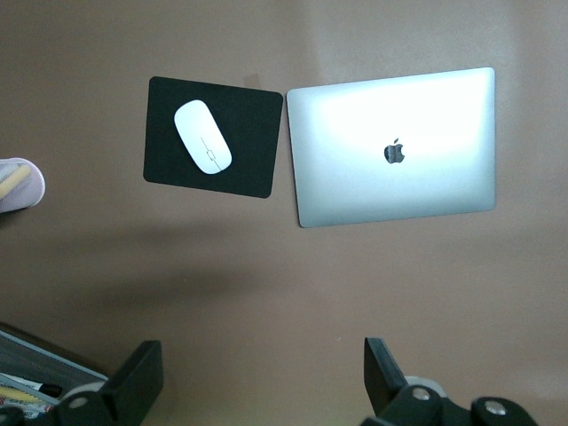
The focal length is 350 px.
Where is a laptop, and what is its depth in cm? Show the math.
Location: (401, 146)
Edges: (293, 158), (494, 138)
Apparent span = sqrt((494 - 293)^2 + (158 - 138)^2) = 202 px
Physical span ≈ 30.4 cm
Depth = focal length * physical span / apparent span = 350 * 30.4 / 202 = 52.7 cm
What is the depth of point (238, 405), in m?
0.615
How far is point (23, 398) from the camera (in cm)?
56.7
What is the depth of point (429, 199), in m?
0.532
